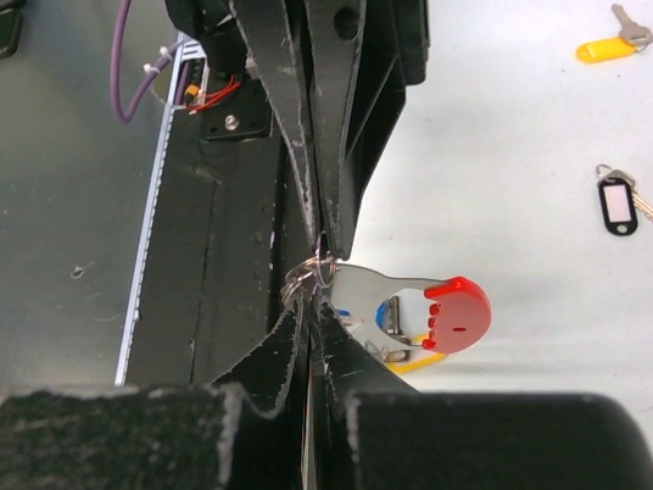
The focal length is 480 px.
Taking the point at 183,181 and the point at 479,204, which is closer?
the point at 479,204

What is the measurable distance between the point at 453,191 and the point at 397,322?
12.1 cm

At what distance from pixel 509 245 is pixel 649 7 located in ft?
0.87

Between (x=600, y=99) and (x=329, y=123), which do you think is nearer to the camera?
(x=329, y=123)

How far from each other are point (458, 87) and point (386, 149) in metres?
0.09

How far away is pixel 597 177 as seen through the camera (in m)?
0.38

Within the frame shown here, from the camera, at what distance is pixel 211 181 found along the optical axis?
0.44m

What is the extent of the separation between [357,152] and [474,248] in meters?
0.22

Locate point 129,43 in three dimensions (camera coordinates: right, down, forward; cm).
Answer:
(-23.0, -23.6, 55.1)

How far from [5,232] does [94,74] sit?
0.669ft

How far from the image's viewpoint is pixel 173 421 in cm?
3.3

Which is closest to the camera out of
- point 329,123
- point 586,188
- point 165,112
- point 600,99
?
point 329,123

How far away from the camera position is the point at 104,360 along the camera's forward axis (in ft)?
1.27

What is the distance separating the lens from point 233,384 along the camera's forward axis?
0.08 m

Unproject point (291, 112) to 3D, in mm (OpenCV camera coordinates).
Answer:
(-12, -44, 160)

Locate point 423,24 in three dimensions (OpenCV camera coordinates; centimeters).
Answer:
(3.6, -8.2, 17.8)

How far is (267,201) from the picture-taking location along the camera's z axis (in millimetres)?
418

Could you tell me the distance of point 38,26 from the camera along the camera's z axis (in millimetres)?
600

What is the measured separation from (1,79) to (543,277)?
0.64 m

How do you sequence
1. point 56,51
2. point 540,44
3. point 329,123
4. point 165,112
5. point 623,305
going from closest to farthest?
point 329,123 → point 623,305 → point 540,44 → point 165,112 → point 56,51

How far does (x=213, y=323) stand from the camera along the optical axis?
1.244ft

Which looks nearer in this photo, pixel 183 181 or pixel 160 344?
pixel 160 344

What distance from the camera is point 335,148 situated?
161mm
